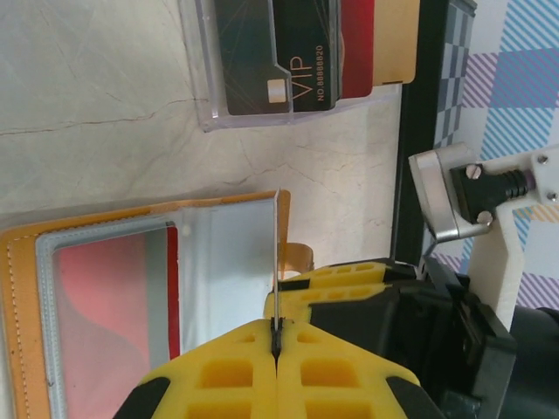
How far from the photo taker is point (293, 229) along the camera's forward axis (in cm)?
26.9

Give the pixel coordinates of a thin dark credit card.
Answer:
(278,262)

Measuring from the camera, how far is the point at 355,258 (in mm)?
391

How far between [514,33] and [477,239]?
568mm

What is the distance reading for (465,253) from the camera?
2.011 ft

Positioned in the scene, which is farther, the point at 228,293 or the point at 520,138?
the point at 520,138

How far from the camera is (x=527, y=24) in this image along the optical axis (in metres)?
0.530

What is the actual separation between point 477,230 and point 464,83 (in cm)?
49.6

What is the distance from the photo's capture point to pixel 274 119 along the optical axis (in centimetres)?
17.6

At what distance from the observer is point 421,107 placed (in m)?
0.421

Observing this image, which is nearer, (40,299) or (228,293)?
(40,299)

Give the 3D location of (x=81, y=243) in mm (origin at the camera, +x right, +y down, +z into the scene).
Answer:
(-73, 12, 128)

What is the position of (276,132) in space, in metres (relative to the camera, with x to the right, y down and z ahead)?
(0.001, -0.053, 0.231)

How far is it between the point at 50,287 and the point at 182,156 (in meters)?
0.082

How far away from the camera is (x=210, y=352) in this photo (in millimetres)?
71

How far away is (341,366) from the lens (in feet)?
0.227

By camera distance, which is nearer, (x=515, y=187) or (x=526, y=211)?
(x=515, y=187)
